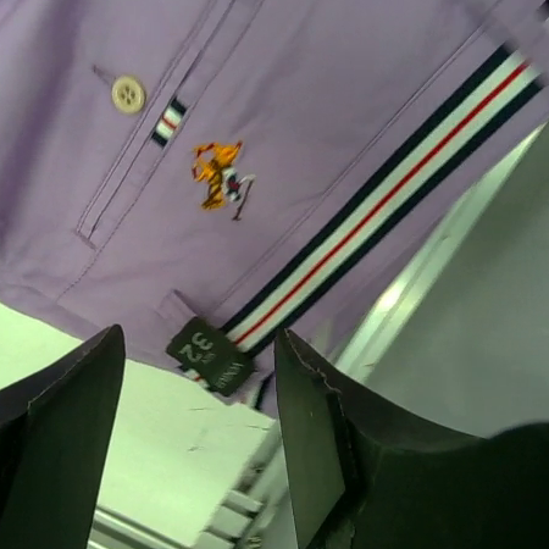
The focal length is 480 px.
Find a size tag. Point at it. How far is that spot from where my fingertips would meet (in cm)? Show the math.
Where the fingertips would meet: pixel (198, 339), depth ~ 14.9 cm
Size tag: pixel (209, 356), depth ~ 20.4 cm
Forward = object depth - fingertip depth = 20.4 - 14.9 = 5.5 cm
Right of the fingertips ~ 0.2 cm
Down from the fingertips ~ 1.3 cm
Total distance = sqrt(forward**2 + right**2 + down**2) = sqrt(5.5**2 + 0.2**2 + 1.3**2) = 5.7 cm
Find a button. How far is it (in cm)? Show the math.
Position in the image: (127, 95)
Edges: (129, 76), (129, 114)
Size in pixels = 114 - 76 = 38 px
Real size ~ 1.5 cm
Distance = focal length * real size / size in pixels = 480 * 1.5 / 38 = 18.9 cm
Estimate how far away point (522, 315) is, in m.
0.203
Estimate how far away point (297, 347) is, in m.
0.126
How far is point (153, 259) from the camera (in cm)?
22.6
